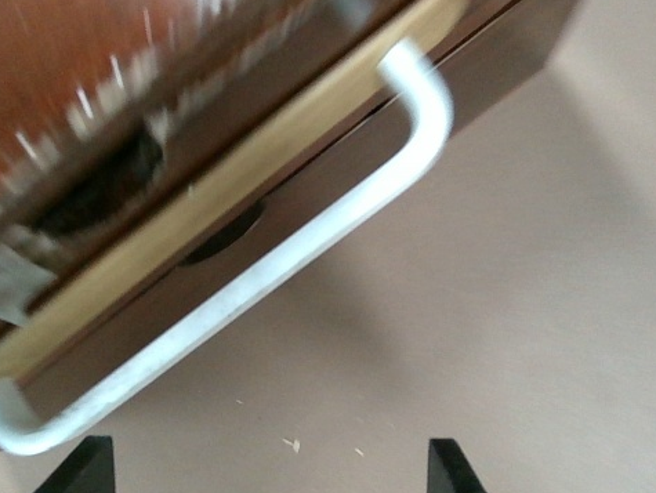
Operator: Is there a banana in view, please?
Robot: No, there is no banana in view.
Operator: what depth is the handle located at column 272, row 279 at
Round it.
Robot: About 0.15 metres
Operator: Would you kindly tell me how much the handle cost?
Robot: I can't tell what the handle cost from a photo.
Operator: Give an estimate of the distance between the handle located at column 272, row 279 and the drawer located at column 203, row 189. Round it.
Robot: About 0.03 metres
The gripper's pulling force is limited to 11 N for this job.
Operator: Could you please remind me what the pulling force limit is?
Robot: 11 N
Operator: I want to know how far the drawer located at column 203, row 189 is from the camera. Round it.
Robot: About 0.15 metres
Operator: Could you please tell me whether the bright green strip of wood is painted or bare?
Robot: The strip is yellowish tan, not green.
